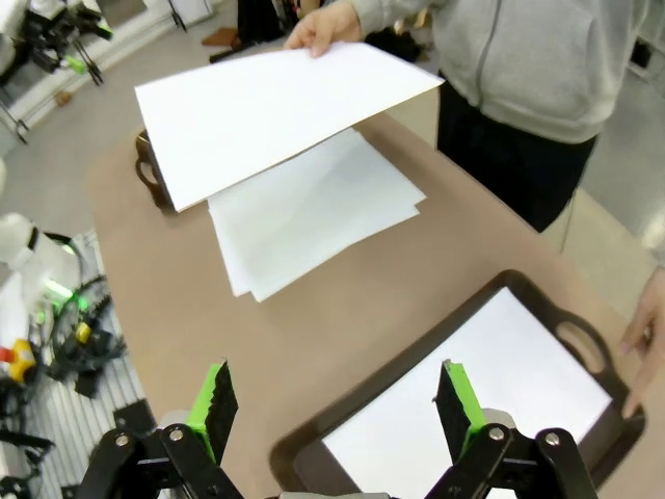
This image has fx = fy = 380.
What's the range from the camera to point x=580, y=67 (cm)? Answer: 39.4 cm
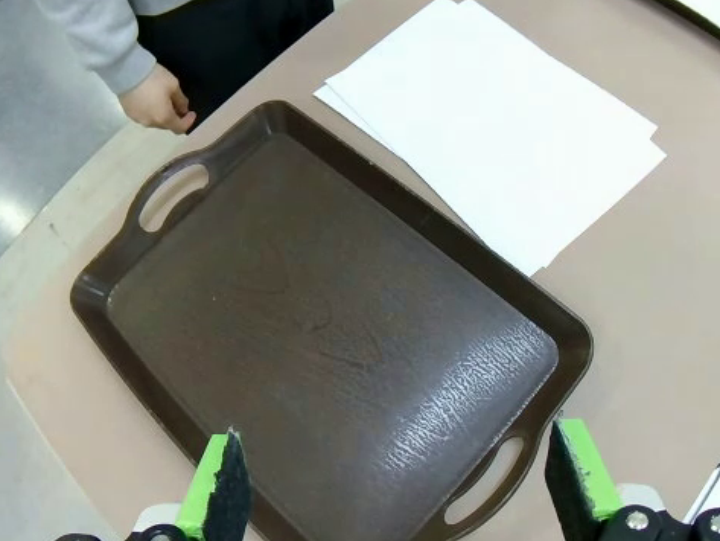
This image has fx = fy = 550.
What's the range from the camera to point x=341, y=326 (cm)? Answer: 46.0 cm
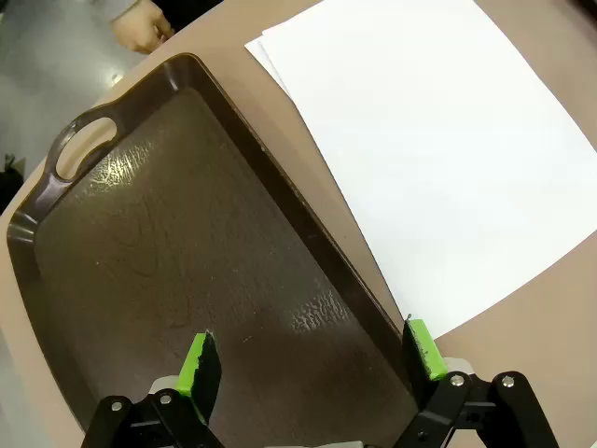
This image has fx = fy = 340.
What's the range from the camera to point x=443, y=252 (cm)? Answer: 23.6 cm
